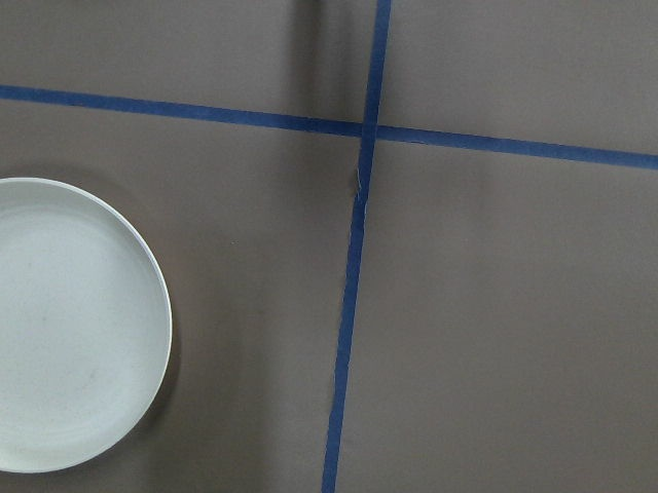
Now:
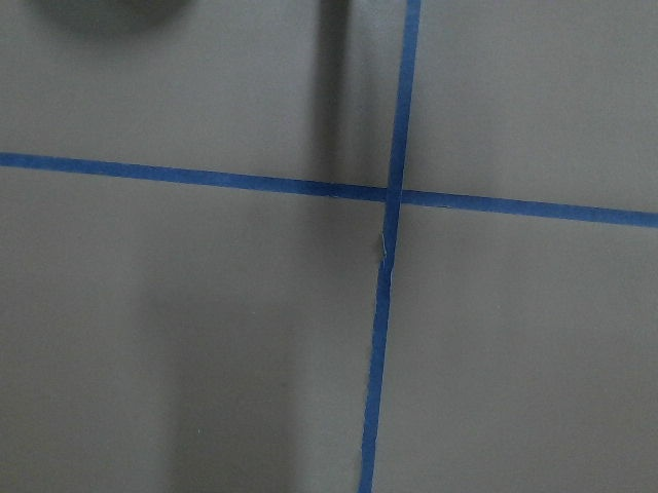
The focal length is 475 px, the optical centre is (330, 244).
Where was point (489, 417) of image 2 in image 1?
[456, 344]
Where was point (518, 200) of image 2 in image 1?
[489, 137]
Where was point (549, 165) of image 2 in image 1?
[519, 103]
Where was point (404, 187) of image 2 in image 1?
[379, 123]
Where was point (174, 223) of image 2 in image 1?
[154, 155]
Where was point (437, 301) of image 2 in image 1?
[409, 233]
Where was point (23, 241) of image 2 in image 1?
[6, 171]
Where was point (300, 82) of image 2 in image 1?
[279, 17]
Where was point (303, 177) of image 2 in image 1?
[281, 111]
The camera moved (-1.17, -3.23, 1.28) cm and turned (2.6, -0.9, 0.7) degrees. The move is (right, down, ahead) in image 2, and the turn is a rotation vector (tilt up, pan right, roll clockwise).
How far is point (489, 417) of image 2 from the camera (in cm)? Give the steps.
Same point in image 1: (456, 344)
Lens distortion: small
With the camera's turn undone = (456, 344) rotated by (-2.6, 0.9, -0.7) degrees = (467, 366)
Parallax in y = 366 - 417 = -51 px
Pixels from centre = 366 - 244 = 122 px
Depth = (focal length * move down - pixels from centre * move ahead) / parallax = (475 * (-3.23) - 122 * 1.28) / (-51) = (-1534.25 - 156.16) / (-51) = -1690.41 / (-51) = 33.1 cm
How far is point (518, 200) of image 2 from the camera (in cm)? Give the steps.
Same point in image 1: (489, 137)
Lens distortion: small
With the camera's turn undone = (489, 137) rotated by (-2.6, 0.9, -0.7) degrees = (495, 157)
Parallax in y = 157 - 200 = -43 px
Pixels from centre = 157 - 244 = -87 px
Depth = (focal length * move down - pixels from centre * move ahead) / parallax = (475 * (-3.23) - (-87) * 1.28) / (-43) = (-1534.25 - (-111.36)) / (-43) = -1422.89 / (-43) = 33.1 cm
